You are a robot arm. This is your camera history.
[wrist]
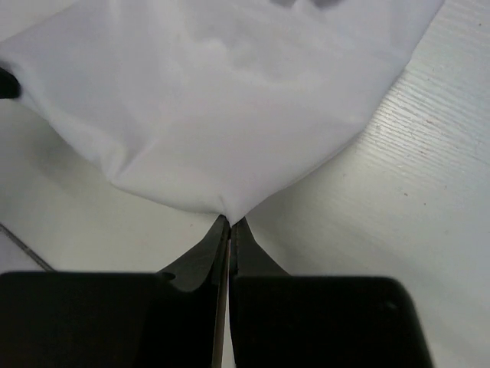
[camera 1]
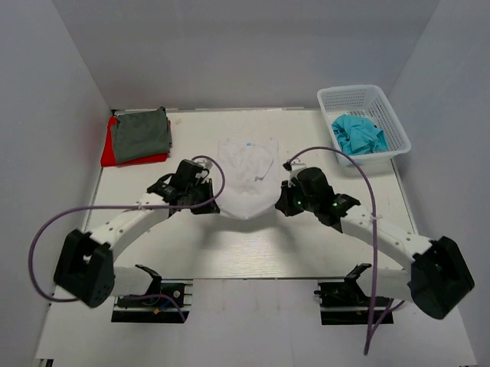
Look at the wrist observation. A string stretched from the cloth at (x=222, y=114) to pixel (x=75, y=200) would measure 192 mm.
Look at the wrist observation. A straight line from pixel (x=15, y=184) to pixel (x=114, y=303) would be 389 mm long.
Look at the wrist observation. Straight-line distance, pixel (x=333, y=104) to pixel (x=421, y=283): 142 mm.
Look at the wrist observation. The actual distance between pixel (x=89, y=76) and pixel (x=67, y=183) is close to 140 mm.
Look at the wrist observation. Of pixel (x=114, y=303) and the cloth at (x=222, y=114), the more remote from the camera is the cloth at (x=222, y=114).
